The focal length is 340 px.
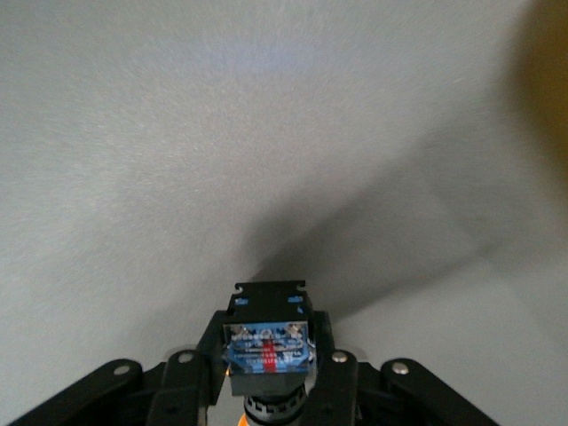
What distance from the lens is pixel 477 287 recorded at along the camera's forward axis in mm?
166

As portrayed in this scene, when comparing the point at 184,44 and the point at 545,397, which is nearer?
the point at 184,44

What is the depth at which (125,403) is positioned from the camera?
10.4 cm

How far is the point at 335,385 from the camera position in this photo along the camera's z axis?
0.316 ft

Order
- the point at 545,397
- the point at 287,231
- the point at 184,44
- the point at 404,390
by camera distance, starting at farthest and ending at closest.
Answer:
the point at 545,397 → the point at 287,231 → the point at 184,44 → the point at 404,390

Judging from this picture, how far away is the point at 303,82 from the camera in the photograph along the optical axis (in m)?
0.133

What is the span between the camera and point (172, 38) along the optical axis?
128mm

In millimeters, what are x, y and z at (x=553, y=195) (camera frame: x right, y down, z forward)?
(117, -8, 148)

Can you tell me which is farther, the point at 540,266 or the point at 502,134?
the point at 540,266

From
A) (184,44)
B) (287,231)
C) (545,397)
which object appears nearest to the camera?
(184,44)

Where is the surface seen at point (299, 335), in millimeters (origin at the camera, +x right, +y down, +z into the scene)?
(5, 47, 132)

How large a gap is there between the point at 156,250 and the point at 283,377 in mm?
81

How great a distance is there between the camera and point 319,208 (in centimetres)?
15.2

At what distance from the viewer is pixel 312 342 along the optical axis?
0.135 metres

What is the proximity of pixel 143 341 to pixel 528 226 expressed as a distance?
0.197m

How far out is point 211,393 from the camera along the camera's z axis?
12.5 cm

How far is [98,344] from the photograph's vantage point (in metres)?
0.182

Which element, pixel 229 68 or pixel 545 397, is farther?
pixel 545 397

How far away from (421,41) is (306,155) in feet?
0.198

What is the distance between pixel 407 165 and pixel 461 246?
0.159 feet

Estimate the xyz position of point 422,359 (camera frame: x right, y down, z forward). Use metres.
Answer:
(0.073, 0.078, 0.184)

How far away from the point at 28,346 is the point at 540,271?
10.43 inches

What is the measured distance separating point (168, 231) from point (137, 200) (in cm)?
1.9
